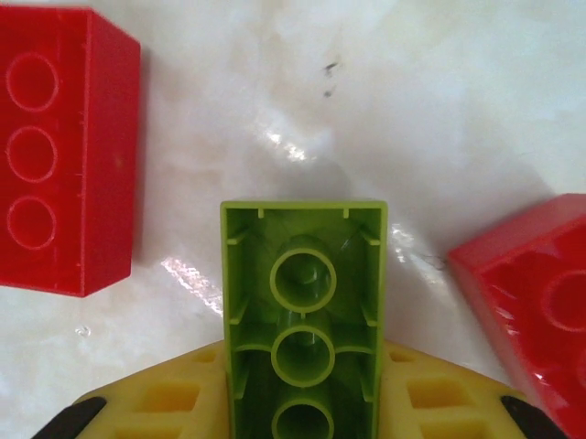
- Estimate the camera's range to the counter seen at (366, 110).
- roughly 4 in
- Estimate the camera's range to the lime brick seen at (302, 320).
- roughly 3 in
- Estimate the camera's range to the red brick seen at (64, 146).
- roughly 3 in
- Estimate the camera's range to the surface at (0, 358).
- roughly 5 in
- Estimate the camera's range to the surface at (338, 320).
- roughly 3 in
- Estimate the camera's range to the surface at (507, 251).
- roughly 3 in
